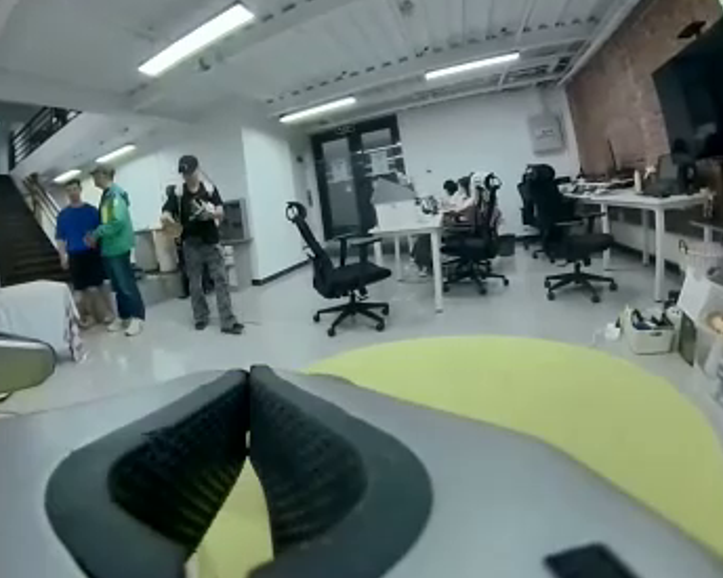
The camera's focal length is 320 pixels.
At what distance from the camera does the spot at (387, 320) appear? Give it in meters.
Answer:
3.08
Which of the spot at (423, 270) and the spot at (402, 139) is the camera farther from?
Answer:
spot at (402, 139)
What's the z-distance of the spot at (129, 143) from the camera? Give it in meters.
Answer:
4.21
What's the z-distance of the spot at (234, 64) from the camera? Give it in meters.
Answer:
3.11
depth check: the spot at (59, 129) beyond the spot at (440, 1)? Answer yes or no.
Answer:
Yes.
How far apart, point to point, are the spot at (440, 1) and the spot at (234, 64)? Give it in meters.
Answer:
2.58
